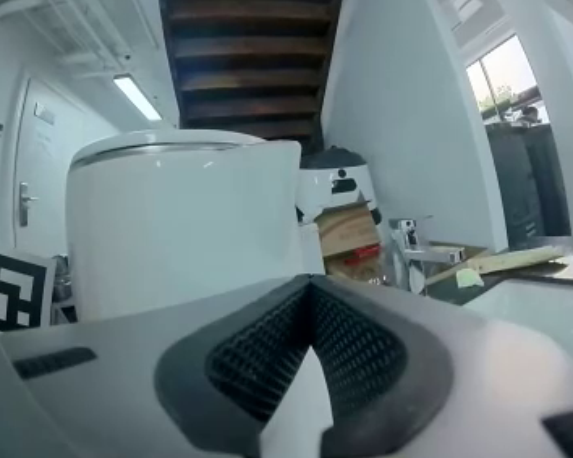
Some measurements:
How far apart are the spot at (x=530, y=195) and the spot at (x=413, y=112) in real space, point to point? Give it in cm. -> around 90.2 cm
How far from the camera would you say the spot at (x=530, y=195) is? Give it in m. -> around 1.057 m
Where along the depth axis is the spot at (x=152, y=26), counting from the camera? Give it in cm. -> around 151.4 cm
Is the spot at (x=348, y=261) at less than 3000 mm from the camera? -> yep
